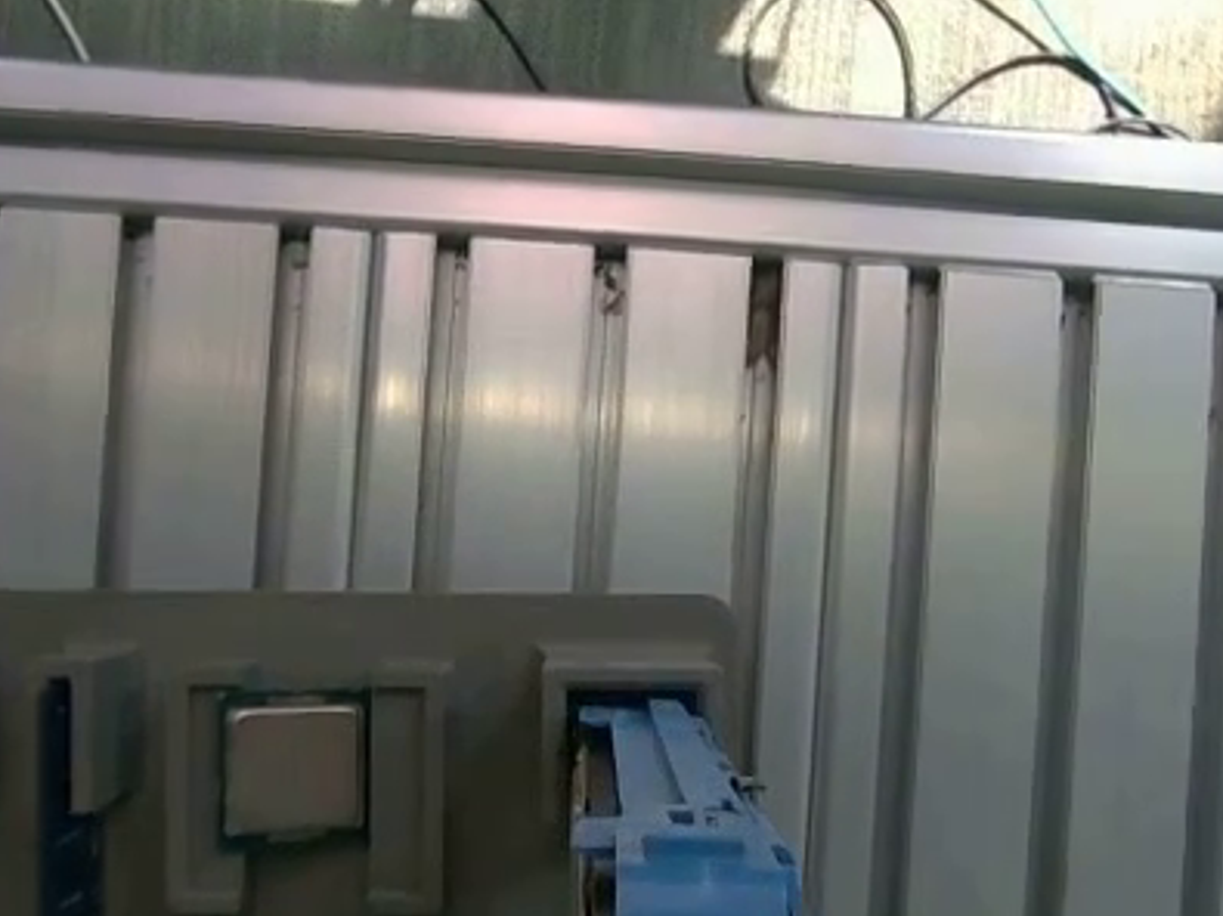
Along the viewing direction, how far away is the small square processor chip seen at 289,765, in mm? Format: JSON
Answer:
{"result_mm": 288}
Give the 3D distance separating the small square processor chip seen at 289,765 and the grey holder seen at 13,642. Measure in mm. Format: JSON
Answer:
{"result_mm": 75}
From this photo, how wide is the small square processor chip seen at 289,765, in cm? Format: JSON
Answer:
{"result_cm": 3.2}
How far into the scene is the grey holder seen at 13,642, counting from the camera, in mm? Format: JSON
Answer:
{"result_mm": 296}
